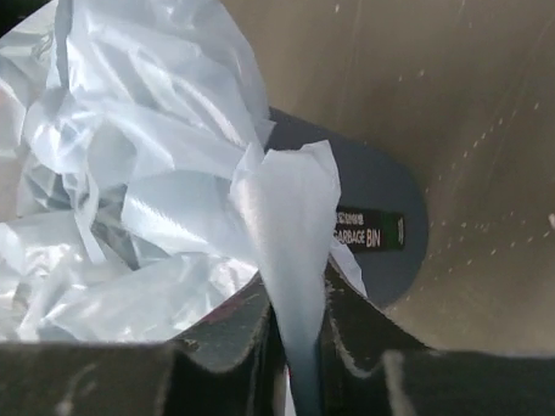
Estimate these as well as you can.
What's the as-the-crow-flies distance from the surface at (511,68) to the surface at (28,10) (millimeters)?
About 332 millimeters, straight-line.
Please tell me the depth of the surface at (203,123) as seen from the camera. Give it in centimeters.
It's roughly 16.1 centimeters from the lens.
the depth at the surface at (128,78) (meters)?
Approximately 0.165 meters.
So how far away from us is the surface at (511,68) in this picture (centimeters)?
35.3 centimeters.
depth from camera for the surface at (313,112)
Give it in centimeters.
Roughly 46.5 centimeters from the viewpoint.
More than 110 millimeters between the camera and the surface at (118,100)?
Yes.
